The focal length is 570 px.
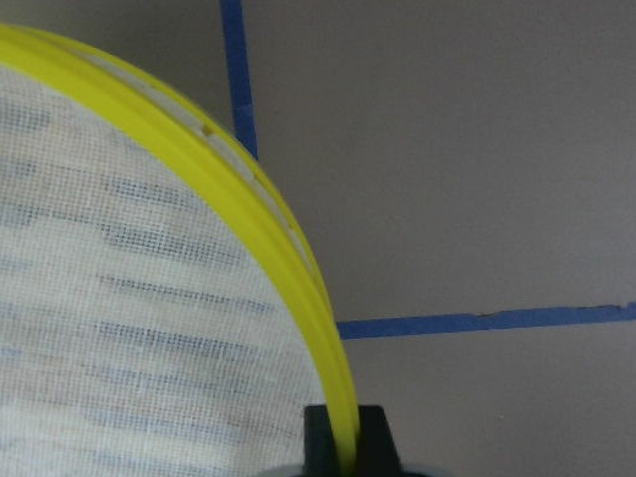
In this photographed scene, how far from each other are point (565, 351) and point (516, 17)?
0.170 metres

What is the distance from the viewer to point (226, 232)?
0.150 metres

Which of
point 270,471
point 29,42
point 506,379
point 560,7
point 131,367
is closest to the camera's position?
point 29,42

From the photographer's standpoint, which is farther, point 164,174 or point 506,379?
point 506,379

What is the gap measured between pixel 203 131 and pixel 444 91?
0.168m

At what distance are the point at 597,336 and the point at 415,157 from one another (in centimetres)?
13.5

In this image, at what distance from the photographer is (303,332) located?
0.128 m

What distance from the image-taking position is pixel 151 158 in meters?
0.145

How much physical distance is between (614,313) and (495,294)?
62 mm

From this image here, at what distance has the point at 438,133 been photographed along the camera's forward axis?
274 mm

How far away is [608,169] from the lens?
27.8 centimetres

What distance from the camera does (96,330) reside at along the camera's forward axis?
163 mm

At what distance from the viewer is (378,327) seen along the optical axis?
0.296 m

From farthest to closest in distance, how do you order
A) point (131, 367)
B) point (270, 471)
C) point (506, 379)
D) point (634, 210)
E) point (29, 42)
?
1. point (506, 379)
2. point (634, 210)
3. point (131, 367)
4. point (270, 471)
5. point (29, 42)

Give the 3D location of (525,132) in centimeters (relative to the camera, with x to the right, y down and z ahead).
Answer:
(10.0, -5.1, 27.5)

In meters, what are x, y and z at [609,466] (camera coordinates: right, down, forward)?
(0.160, 0.125, 0.314)

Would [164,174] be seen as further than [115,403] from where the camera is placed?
No

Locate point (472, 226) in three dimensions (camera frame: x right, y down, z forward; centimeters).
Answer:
(7.7, -0.6, 28.5)

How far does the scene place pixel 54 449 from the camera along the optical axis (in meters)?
0.170

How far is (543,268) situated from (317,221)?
0.385 ft

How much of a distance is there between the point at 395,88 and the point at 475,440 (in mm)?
192

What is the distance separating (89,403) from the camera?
168 mm
